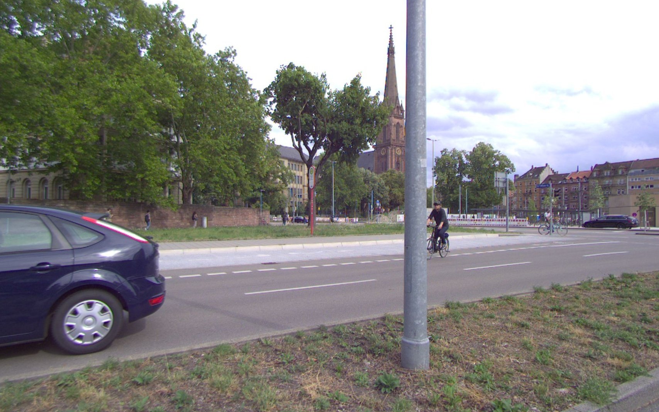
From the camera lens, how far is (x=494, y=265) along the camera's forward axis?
1011 cm

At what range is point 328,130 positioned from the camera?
24144 millimetres

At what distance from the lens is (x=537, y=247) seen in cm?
1501

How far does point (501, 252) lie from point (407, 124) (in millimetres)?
11855

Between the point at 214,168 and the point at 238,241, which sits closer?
the point at 238,241

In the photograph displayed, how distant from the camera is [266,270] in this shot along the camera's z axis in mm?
9677

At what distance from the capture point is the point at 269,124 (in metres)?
38.4

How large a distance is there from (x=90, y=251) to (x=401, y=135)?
3265 mm

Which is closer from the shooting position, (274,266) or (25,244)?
(25,244)

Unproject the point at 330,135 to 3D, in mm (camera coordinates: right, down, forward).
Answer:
(73, -4494, 25197)

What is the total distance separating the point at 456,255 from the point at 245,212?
36938 millimetres

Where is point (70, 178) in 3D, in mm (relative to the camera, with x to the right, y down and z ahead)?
(-20188, -2095, 28996)

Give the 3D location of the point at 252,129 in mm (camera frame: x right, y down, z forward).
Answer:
(-7718, -7382, 37897)

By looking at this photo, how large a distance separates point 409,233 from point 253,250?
11.8 meters

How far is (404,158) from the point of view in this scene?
334 cm

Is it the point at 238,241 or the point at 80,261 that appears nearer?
the point at 80,261

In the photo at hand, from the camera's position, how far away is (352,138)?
85.0ft

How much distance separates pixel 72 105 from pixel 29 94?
85.1 inches

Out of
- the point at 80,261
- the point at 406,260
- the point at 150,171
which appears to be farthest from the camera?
the point at 150,171

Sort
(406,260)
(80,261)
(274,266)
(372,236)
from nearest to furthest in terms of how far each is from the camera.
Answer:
1. (406,260)
2. (80,261)
3. (274,266)
4. (372,236)

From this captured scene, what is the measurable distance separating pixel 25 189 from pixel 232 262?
144ft

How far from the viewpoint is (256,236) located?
18094 millimetres

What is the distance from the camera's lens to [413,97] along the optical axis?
3.34 meters
